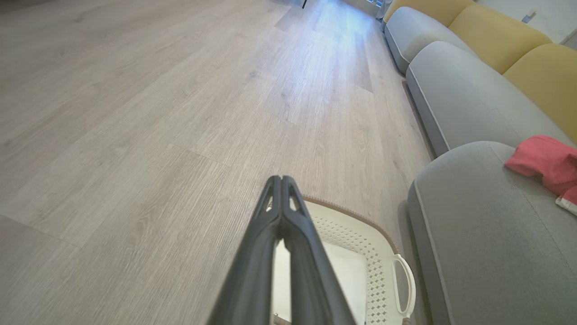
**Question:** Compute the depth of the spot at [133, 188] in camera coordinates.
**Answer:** 51.2 cm.

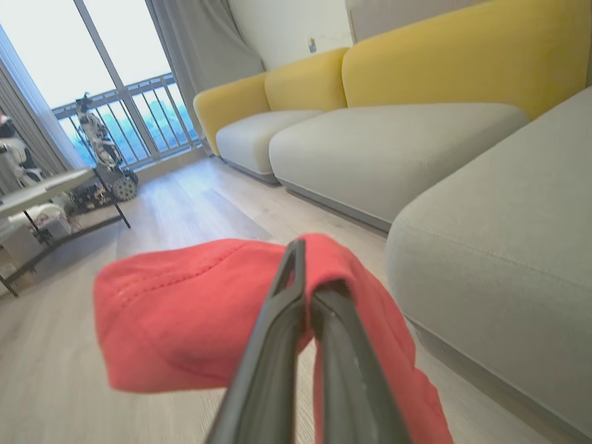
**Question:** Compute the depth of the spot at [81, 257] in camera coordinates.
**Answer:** 195.0 cm.

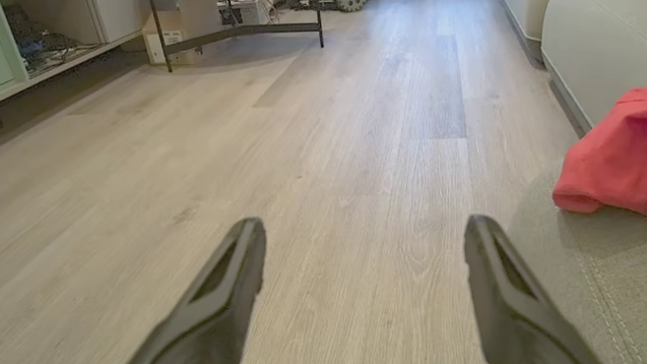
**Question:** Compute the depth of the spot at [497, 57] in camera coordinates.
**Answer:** 195.8 cm.

